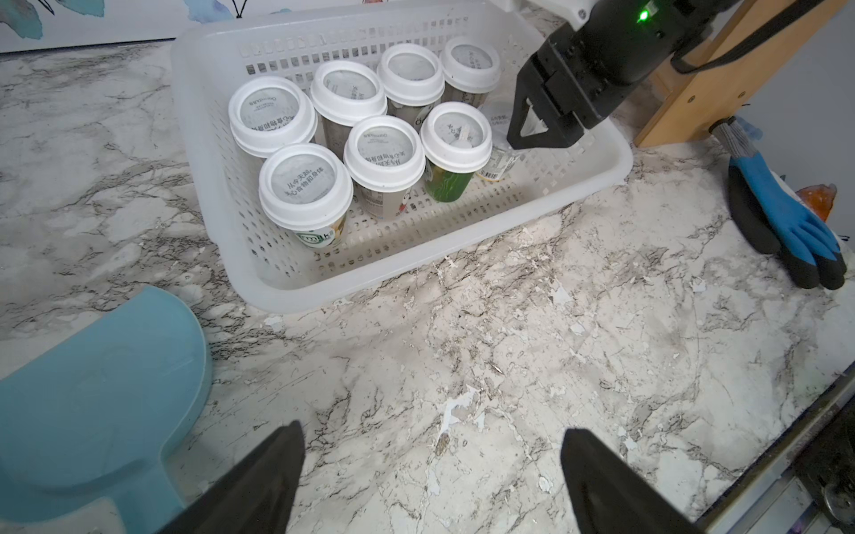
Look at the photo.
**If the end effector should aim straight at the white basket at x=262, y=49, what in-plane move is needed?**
6 inches left, then 5 inches up

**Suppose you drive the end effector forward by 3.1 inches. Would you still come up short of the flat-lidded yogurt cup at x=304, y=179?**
yes

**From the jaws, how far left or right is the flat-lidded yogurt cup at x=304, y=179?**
4 inches left

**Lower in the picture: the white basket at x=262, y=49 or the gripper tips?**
the gripper tips

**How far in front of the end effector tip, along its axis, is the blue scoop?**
about 4 inches

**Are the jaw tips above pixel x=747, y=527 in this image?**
yes

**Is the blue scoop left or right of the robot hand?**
left

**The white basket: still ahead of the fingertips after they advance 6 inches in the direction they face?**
yes

